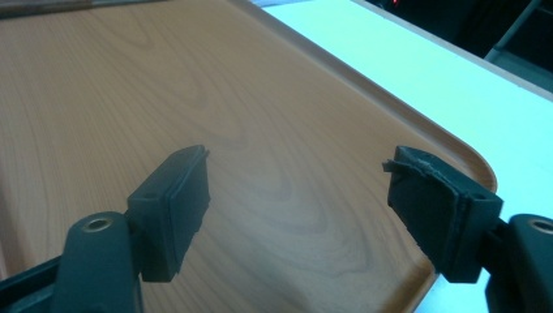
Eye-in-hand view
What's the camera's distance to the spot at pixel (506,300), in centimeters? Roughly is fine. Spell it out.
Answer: six centimetres
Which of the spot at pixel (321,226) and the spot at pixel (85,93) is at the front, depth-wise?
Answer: the spot at pixel (321,226)
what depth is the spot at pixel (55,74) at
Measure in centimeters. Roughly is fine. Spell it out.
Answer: twenty centimetres
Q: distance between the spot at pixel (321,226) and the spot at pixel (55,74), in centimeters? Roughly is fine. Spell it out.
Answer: twenty-one centimetres
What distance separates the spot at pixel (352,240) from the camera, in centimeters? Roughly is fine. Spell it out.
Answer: fifteen centimetres
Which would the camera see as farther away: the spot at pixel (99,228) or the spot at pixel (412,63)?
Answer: the spot at pixel (412,63)
